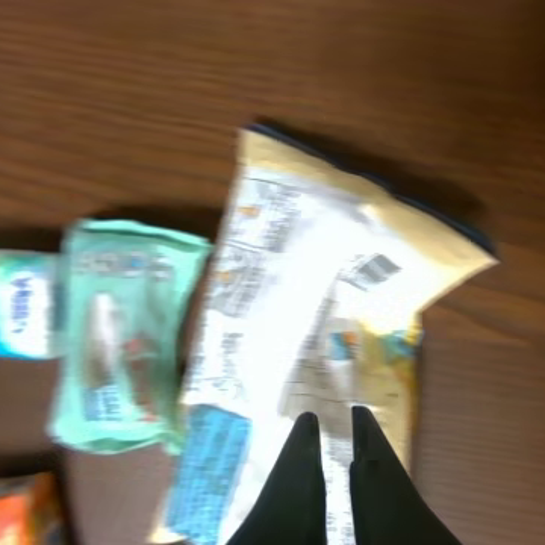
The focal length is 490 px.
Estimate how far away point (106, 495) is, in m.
0.266
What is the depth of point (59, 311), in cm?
23.9
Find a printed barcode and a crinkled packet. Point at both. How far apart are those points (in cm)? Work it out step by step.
Printed barcode: at (377, 270), depth ≈ 20.3 cm
Crinkled packet: at (323, 233), depth ≈ 20.6 cm
Offset across the image ≈ 2.7 cm
Depth offset = 20.6 − 20.3 = 0.3 cm
Straight-line distance = √(offset across the image² + depth offset²) = √(2.7² + 0.3²) = 2.7 cm
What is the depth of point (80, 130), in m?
0.267
